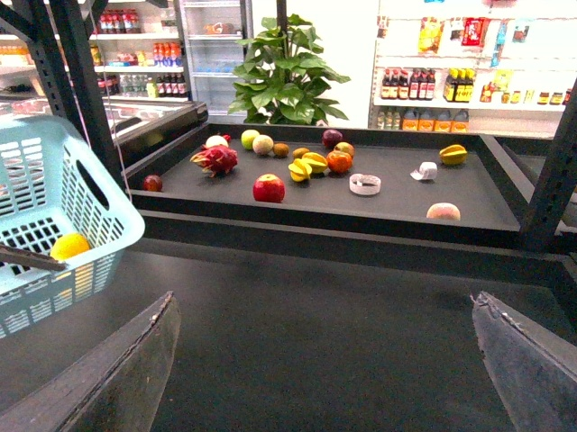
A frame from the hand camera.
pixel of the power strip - Not in view
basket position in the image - <54, 179>
